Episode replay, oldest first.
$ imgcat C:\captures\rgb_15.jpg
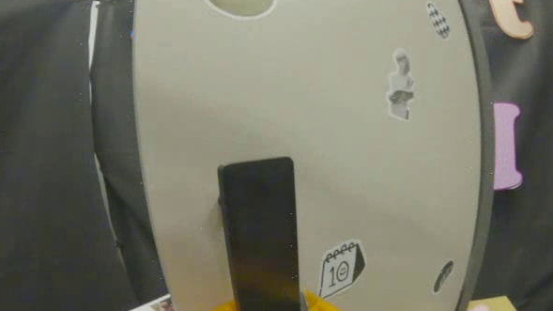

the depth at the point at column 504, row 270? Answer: About 43.7 cm.
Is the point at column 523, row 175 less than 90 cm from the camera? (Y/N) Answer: Y
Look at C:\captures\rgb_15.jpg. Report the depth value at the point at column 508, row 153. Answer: I'd say 38.8 cm.
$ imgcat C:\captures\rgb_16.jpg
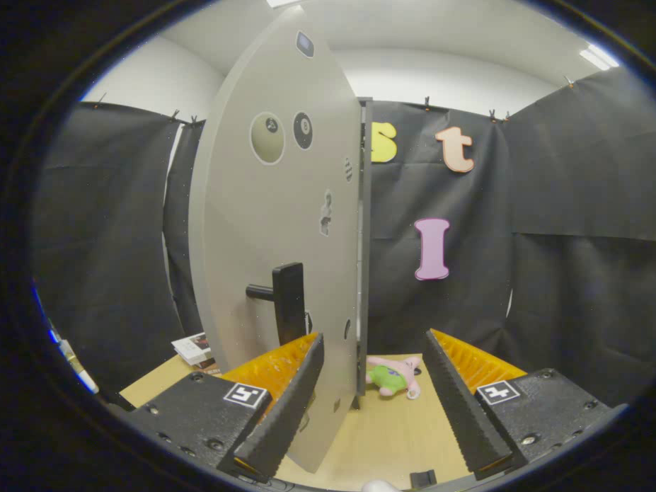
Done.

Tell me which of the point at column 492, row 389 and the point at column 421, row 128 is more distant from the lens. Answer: I'd go with the point at column 421, row 128.
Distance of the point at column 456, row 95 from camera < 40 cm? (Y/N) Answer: N
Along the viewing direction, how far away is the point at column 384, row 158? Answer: Depth: 91.1 cm.
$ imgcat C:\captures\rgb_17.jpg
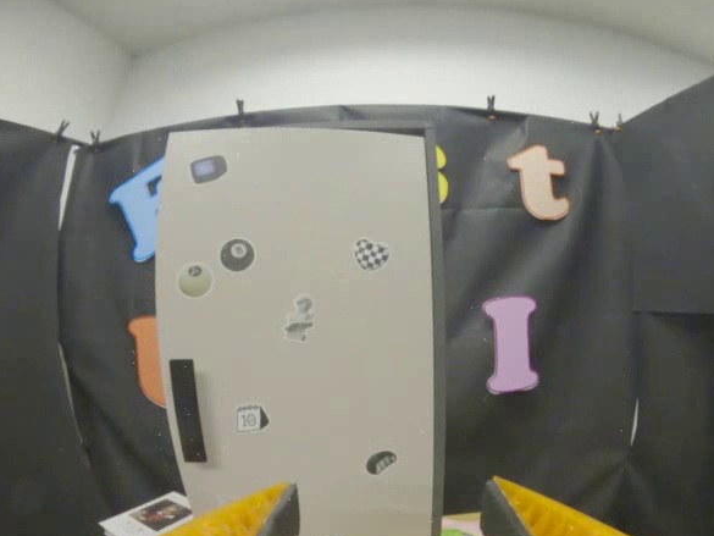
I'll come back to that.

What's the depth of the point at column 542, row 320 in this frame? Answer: It's roughly 112.3 cm from the lens.
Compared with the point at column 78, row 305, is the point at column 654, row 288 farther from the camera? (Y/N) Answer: N
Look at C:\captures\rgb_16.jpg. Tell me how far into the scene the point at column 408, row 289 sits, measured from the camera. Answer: I'd say 91.7 cm.
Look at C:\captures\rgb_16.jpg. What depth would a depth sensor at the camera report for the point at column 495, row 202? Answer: 82.5 cm, roughly.
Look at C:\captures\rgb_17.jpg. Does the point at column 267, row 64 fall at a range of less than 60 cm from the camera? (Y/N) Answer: N
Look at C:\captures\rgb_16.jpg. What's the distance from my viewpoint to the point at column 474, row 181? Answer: Estimated at 82.8 cm.
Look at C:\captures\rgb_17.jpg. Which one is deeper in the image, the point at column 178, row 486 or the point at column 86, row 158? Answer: The point at column 86, row 158 is farther.
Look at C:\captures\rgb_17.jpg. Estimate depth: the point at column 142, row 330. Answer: It's about 117.6 cm away.
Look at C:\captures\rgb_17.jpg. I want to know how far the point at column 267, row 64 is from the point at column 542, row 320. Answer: Roughly 155.3 cm in a straight line.
